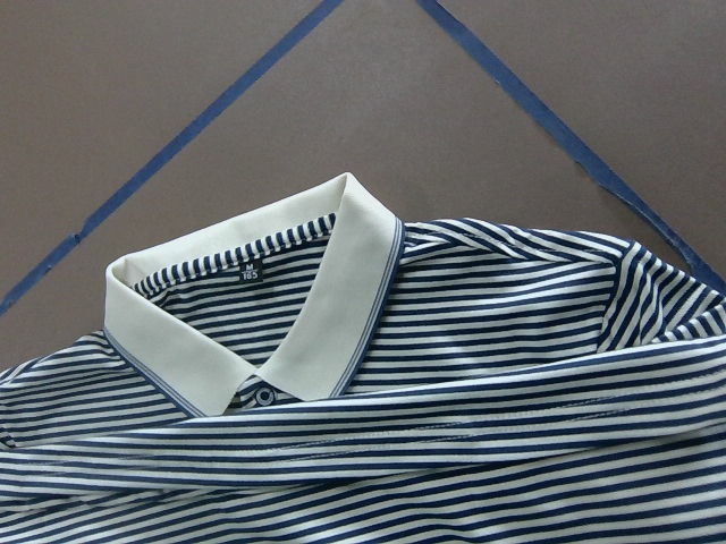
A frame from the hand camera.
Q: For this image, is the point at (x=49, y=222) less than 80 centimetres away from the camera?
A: yes
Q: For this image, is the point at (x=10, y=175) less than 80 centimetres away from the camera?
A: yes
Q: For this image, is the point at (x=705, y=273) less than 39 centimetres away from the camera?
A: yes
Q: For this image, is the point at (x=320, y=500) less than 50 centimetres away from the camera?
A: yes
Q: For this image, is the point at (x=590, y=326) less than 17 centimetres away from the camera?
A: no
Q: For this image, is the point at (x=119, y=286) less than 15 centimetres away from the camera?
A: no
